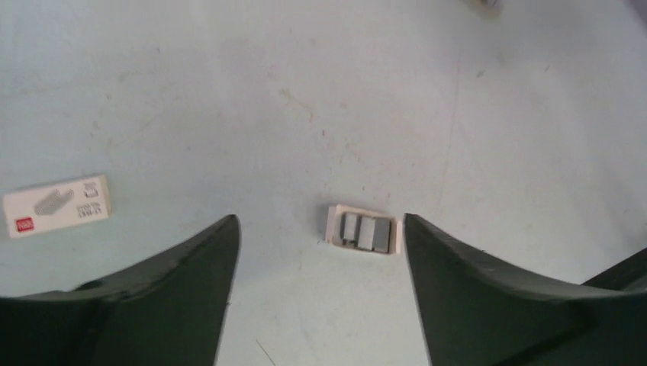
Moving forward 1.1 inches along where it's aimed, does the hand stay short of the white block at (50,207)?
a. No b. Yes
b
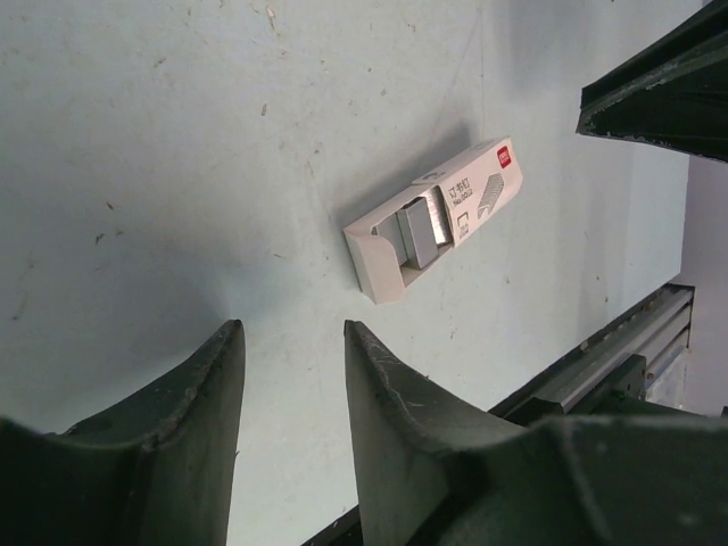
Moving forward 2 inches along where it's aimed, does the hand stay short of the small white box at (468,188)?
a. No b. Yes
b
